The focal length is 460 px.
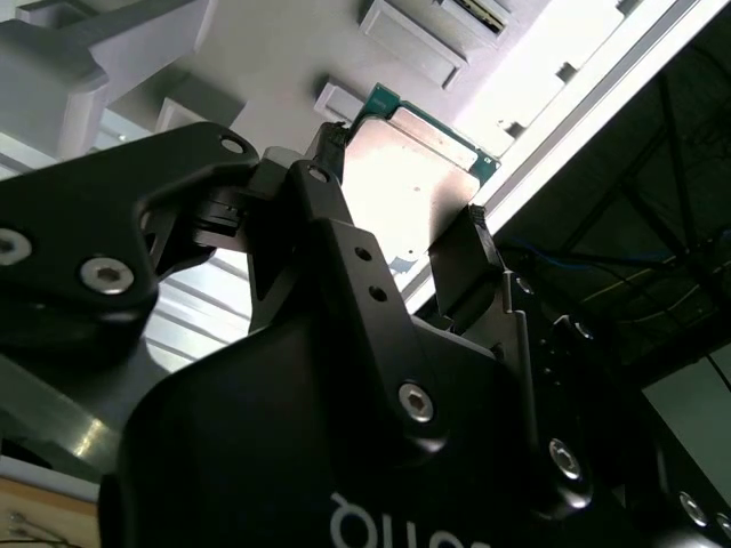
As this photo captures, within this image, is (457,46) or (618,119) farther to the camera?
(618,119)

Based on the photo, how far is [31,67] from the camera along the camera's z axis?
11.7cm

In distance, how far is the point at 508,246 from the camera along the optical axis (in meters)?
1.280

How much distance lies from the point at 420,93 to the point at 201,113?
0.117 metres

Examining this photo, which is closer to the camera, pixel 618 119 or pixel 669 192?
pixel 618 119

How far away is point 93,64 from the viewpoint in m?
0.127

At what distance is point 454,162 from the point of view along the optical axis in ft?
0.465

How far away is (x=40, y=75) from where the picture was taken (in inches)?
4.65

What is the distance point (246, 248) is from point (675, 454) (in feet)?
0.354

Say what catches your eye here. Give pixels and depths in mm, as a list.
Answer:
- cpu (425, 154): 139 mm

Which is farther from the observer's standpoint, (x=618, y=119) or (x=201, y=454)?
(x=618, y=119)

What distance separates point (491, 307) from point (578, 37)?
0.193 m

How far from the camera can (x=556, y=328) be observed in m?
0.125

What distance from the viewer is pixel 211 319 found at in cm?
38.0

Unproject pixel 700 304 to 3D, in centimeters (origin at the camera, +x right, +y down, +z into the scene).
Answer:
(103.2, 9.7, 136.8)

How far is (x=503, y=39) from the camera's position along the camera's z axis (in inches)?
8.27

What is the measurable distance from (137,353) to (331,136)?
0.092 m

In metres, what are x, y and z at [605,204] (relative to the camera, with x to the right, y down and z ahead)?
(0.631, -0.175, 1.168)
